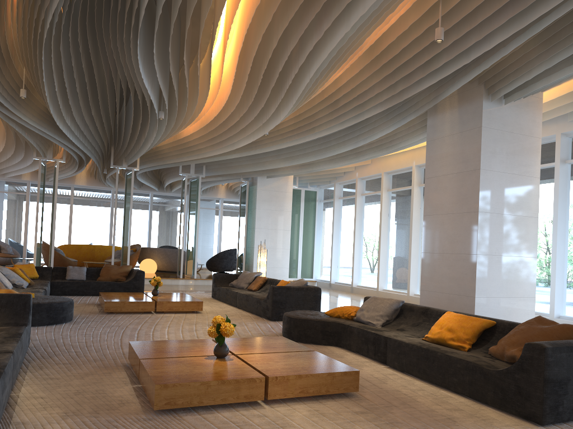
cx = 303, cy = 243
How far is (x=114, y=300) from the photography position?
8204 mm

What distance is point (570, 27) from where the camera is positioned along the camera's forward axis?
17.7ft

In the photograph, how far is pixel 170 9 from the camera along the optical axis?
8.04m

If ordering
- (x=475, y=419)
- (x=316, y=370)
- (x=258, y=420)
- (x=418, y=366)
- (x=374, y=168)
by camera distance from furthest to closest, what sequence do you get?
(x=374, y=168)
(x=418, y=366)
(x=316, y=370)
(x=475, y=419)
(x=258, y=420)

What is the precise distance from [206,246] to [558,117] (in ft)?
55.6

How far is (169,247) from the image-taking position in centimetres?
2049

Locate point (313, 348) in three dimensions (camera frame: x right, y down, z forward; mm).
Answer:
(120, 1266, 5964)

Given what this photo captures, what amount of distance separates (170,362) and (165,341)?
2.95 ft

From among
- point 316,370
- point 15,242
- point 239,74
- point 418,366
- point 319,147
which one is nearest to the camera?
point 316,370

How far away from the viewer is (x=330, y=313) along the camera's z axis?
6516 mm

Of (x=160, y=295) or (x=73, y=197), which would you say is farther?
(x=73, y=197)

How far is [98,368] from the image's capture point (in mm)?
4517

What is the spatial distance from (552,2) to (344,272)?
11.8 m

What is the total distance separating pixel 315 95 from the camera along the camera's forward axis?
9.19 m

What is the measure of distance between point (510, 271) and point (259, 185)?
9.86 m

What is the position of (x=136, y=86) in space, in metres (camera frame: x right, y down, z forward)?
(-2.68, -2.52, 7.96)

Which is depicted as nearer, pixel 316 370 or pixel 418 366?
pixel 316 370

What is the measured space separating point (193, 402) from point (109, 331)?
11.5ft

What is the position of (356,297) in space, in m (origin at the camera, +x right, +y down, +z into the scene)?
(1.44, 1.49, 13.59)

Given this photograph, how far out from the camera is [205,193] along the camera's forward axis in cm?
2244

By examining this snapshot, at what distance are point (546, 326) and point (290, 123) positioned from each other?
737 cm

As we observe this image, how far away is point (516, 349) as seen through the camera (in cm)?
409
